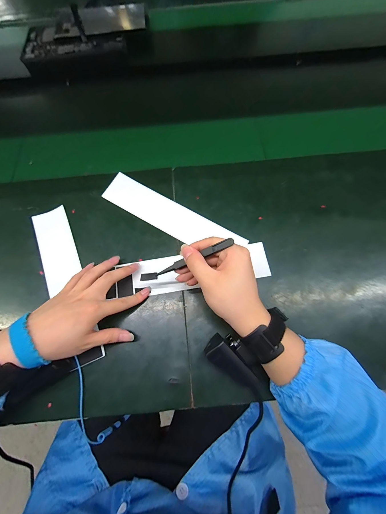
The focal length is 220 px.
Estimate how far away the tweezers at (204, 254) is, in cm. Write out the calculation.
Edge pixels: (157, 274), (233, 240)
Actual size across the view ≈ 10.7 cm
Apparent size = √((233 - 157)² + (274 - 240)²) = 83 px
Depth = focal length × actual size / apparent size = 220 × 10.7 / 83 = 28.4 cm
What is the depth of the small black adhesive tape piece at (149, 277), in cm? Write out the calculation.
Edge pixels: (140, 277), (157, 276)
Actual size across the view ≈ 2.4 cm
Apparent size = √((157 - 140)² + (277 - 276)²) = 17 px
Depth = focal length × actual size / apparent size = 220 × 2.4 / 17 = 31.1 cm
